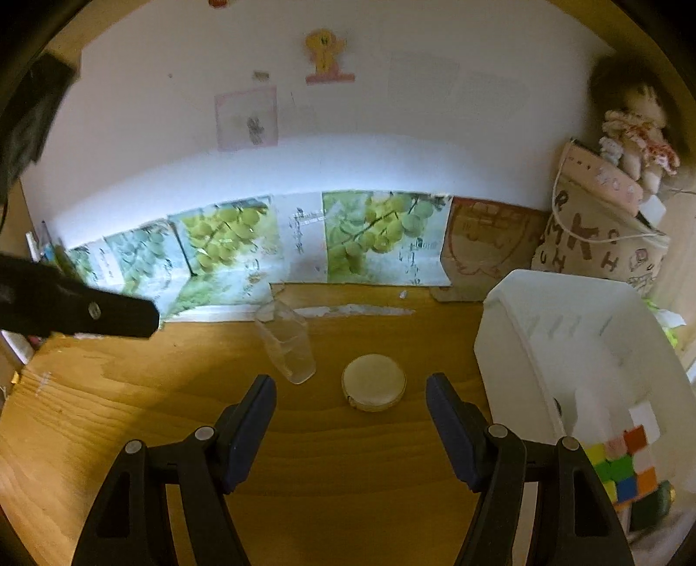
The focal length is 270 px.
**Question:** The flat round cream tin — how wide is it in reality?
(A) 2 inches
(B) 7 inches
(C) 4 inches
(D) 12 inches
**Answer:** A

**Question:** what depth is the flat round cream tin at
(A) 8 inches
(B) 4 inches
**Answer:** A

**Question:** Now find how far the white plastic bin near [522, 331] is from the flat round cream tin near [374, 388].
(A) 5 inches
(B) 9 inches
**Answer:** A

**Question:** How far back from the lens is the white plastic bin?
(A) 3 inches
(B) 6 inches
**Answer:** B

